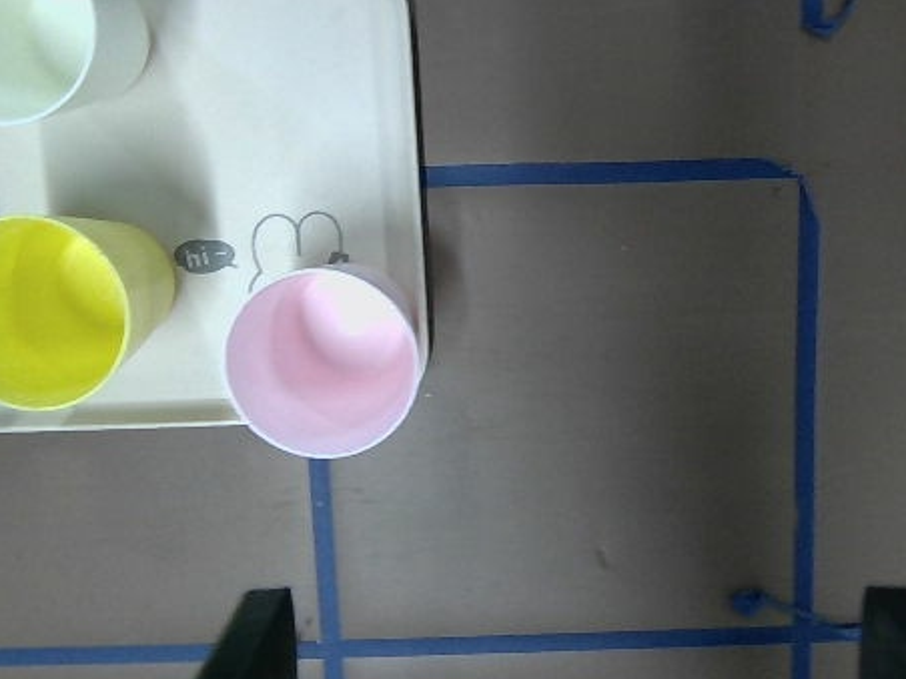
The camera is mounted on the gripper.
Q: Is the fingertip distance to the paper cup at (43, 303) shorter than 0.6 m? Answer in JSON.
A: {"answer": true}
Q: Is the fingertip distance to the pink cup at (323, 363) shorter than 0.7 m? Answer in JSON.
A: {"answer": true}
